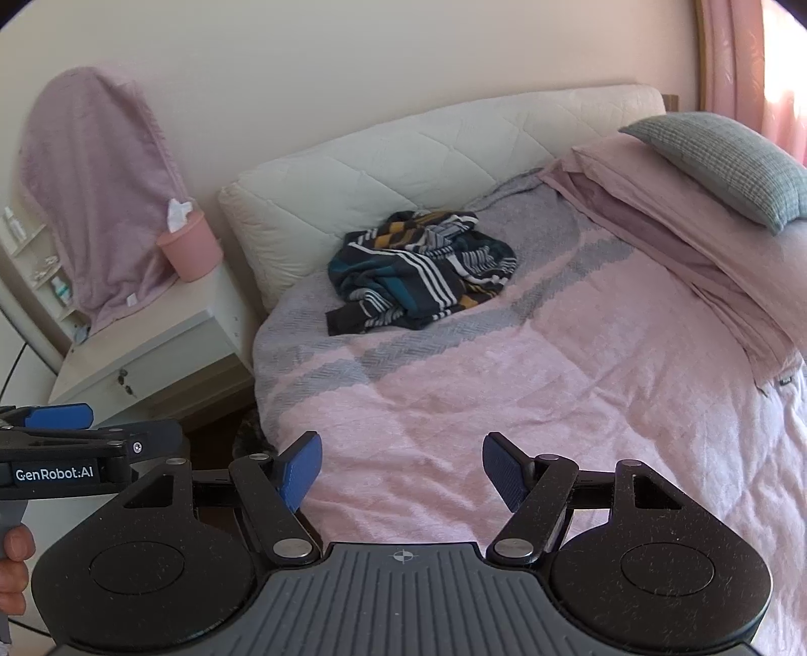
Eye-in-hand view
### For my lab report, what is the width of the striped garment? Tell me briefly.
38.4 cm wide.

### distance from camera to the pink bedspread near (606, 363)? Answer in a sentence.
The depth is 51.2 cm.

